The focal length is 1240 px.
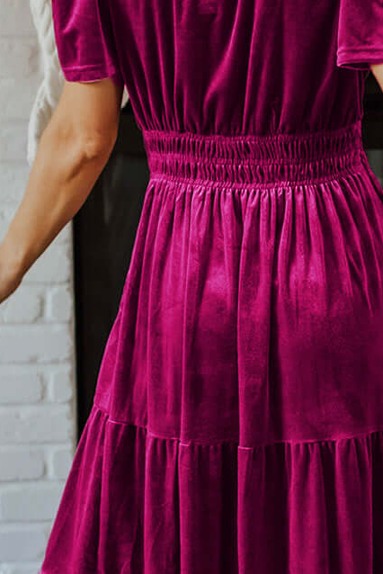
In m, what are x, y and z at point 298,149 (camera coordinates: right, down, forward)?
(0.11, -0.15, 1.32)

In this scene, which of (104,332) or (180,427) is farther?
(104,332)

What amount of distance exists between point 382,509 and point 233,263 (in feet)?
1.07

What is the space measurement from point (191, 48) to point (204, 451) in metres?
0.43

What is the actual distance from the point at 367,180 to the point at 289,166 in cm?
11

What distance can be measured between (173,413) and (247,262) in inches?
7.4

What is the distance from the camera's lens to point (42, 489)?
204 centimetres

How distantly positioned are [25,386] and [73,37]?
811mm

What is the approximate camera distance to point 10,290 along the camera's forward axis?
1423 millimetres

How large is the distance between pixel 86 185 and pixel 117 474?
0.33 m

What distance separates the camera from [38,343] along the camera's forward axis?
2.01 meters

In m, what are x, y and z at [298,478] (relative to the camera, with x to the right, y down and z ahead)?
(0.11, 0.20, 1.32)

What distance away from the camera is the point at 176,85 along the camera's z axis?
51.4 inches

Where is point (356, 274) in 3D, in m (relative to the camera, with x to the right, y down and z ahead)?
(0.18, -0.01, 1.32)

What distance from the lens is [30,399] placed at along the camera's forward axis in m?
2.02

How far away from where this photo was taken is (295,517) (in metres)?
1.33

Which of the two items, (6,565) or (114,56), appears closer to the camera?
(114,56)

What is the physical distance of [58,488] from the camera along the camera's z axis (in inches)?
80.5

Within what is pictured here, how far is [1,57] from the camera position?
1.94 m

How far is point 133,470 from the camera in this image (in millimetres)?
1410

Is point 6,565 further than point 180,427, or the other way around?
point 6,565
